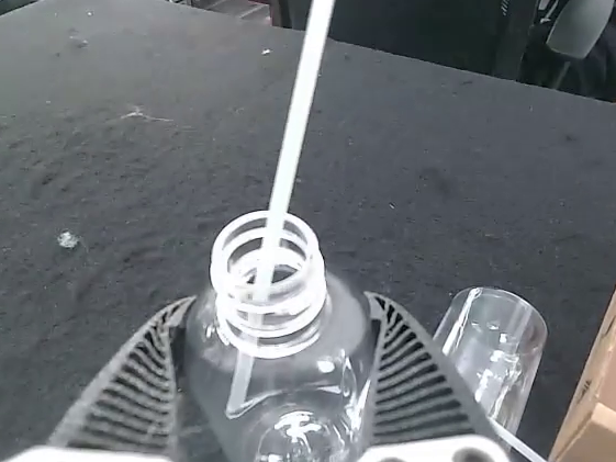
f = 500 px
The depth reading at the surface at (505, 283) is 10.0 in.
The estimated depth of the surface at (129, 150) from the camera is 13.4 in.
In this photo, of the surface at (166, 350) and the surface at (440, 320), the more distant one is the surface at (440, 320).
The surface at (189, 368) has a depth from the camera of 4.6 in.
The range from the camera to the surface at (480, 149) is 12.7 in.
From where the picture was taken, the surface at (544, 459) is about 7.6 in away.
